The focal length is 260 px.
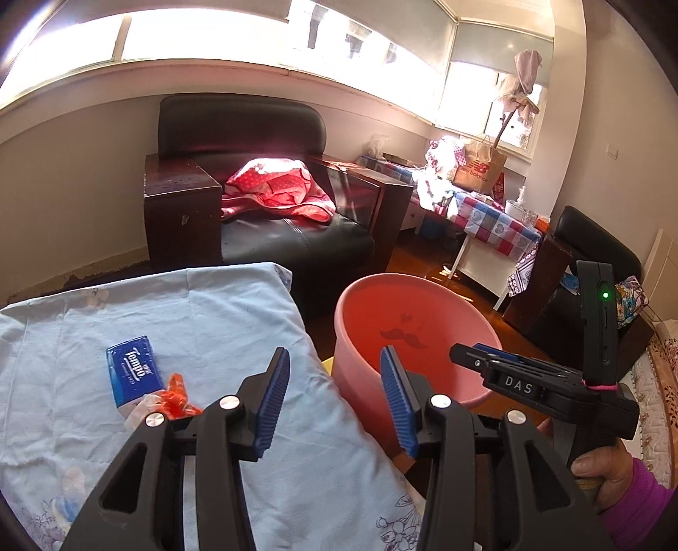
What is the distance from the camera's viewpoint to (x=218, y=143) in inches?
33.37

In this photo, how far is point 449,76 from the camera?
63.77 inches

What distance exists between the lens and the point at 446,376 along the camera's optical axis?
0.382 m

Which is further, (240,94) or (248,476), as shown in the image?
(240,94)

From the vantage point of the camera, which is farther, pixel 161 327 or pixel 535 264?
pixel 535 264

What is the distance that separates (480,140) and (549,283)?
1297 millimetres

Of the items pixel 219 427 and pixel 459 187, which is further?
pixel 459 187

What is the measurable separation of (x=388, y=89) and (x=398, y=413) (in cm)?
204.6

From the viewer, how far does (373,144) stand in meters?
1.674

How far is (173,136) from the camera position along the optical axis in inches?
28.27

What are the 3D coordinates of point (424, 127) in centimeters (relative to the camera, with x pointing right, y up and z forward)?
(76.3, 138.5, 186.0)

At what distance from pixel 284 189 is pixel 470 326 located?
0.779 meters

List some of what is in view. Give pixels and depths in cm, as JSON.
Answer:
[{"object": "red dotted cloth", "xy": [276, 187], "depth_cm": 87.5}, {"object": "crumpled orange-and-white wrapper", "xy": [174, 396], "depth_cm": 16.3}, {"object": "light blue sheet", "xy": [191, 318], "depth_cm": 28.2}, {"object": "checked cloth", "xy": [496, 221], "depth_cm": 117.9}, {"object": "pink bin", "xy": [407, 280], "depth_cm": 38.6}, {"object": "black armchair", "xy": [276, 237], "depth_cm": 74.4}]

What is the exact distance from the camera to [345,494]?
16.1 cm

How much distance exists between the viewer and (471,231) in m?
1.305

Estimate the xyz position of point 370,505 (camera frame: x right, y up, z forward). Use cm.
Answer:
(2.7, -17.3, 15.3)

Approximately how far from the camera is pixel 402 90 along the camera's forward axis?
1.532 metres

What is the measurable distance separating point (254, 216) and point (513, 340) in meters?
1.359
